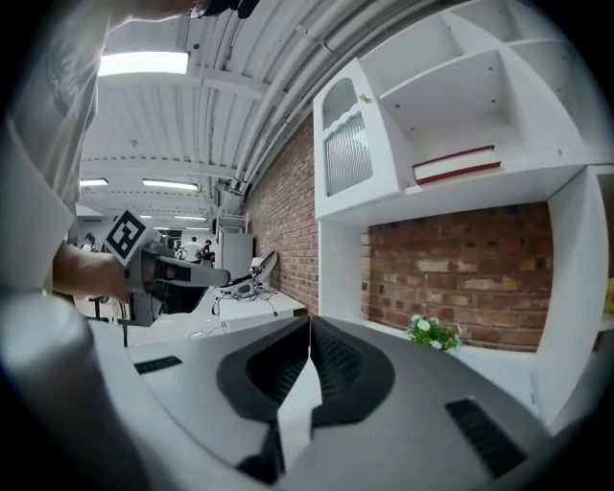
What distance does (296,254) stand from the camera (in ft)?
4.08

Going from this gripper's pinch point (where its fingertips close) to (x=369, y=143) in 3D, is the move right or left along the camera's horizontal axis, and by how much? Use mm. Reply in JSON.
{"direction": "right", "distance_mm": 165}

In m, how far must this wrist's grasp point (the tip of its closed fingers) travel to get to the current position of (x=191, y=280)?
0.16

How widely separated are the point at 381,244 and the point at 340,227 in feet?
0.73

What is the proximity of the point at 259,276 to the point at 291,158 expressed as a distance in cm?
127.3

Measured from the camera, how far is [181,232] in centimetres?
391.2

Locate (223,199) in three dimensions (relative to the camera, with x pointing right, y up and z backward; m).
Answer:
(-2.283, 1.230, -3.410)

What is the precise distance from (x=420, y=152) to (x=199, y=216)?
16.981ft

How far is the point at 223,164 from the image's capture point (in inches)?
95.02

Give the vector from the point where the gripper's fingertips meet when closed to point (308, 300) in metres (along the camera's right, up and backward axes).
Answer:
(0.001, -0.367, -0.969)

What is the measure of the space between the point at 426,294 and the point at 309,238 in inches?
32.33

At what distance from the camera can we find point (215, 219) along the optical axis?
2523mm

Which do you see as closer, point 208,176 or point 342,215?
point 342,215

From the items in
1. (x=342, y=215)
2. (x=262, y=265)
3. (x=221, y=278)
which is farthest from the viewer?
(x=262, y=265)

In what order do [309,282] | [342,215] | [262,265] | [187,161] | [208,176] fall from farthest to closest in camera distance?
[208,176] → [187,161] → [262,265] → [309,282] → [342,215]

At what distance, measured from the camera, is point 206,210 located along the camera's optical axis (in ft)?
12.84

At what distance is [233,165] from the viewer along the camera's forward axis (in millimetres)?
2498

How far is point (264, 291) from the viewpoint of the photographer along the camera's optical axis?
4.841ft

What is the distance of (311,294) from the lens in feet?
3.44

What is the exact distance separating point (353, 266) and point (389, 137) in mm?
472

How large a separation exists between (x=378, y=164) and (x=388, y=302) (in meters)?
0.55

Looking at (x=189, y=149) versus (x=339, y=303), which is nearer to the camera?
(x=339, y=303)

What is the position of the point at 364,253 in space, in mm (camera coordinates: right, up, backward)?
(273, -37, -693)

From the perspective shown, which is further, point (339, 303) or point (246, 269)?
point (246, 269)

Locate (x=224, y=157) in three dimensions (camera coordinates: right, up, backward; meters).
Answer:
(-1.587, 1.652, -2.220)

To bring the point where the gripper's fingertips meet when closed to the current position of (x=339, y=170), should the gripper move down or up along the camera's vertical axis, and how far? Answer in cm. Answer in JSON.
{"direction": "up", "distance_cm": 29.3}

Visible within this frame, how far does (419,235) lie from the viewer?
0.48m
